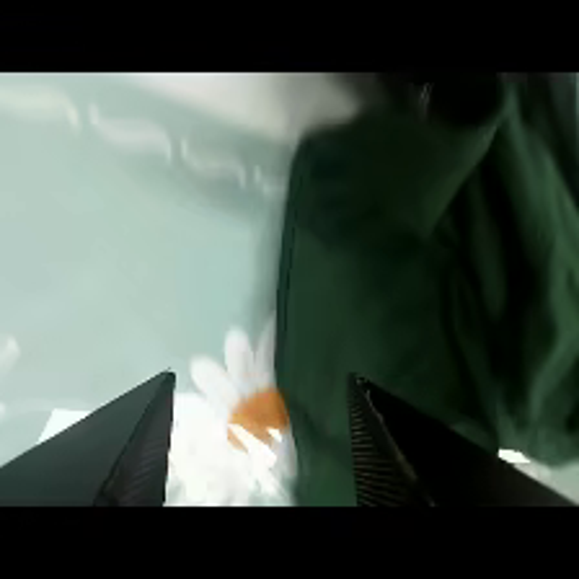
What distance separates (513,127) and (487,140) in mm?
21

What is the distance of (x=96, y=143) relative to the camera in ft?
0.683

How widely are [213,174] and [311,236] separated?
60 millimetres

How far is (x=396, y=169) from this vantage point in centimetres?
29.0

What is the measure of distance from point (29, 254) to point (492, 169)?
23.9 cm

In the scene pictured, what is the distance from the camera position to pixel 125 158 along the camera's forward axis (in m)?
0.216

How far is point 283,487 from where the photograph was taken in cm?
33.0

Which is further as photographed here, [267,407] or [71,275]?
[267,407]

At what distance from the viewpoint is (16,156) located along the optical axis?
196 mm

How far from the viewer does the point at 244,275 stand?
26.8 cm

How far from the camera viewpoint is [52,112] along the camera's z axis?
0.196 meters

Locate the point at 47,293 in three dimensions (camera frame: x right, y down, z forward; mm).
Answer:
(-78, -2, 219)

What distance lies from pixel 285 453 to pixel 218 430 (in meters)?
0.049

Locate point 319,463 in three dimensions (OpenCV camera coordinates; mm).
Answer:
(26, 87, 330)

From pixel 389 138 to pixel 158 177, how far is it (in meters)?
0.113

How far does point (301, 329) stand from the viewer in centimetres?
29.5

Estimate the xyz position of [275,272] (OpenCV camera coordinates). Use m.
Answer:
(0.002, -0.012, 0.276)

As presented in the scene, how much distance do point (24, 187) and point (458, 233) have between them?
226 millimetres

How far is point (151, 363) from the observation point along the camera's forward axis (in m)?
0.255
